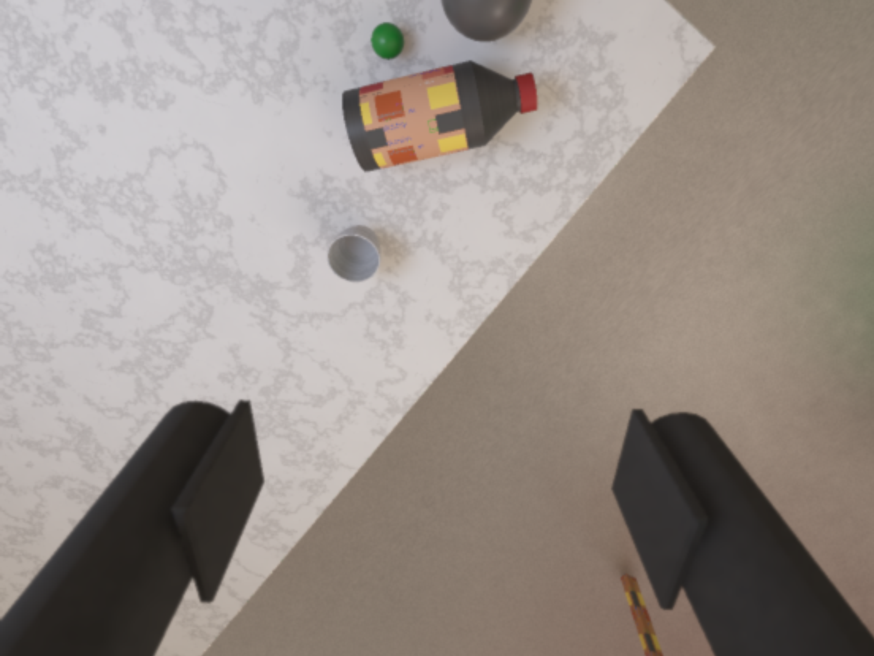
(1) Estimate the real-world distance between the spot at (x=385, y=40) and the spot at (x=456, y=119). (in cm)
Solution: 9
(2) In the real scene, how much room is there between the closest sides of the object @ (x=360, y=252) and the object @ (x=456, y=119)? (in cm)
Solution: 6
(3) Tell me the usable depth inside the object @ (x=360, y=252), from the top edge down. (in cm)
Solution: 4
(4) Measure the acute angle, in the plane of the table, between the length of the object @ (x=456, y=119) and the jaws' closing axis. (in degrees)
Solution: 14
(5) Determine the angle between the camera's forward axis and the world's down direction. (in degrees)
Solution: 33
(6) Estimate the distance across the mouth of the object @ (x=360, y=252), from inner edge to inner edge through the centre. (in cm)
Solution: 5
